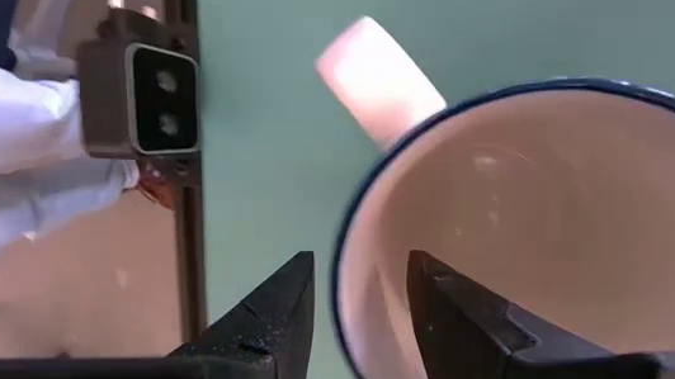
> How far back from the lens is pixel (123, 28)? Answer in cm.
16.2
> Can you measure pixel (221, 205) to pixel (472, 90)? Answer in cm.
12.8
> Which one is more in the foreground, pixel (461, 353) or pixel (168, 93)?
pixel (461, 353)
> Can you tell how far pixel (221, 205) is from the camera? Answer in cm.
20.6
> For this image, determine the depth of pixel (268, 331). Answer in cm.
6.4
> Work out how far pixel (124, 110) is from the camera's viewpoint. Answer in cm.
15.4
